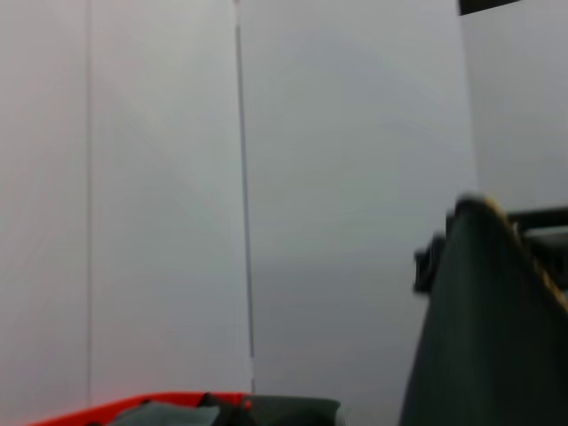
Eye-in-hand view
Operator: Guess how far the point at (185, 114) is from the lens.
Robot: Around 76.6 centimeters.
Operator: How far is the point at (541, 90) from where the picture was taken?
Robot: Around 133.6 centimeters.
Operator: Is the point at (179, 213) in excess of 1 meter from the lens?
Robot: No.
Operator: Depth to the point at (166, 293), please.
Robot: Around 68.8 centimeters.
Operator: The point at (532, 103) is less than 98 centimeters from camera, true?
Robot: No.
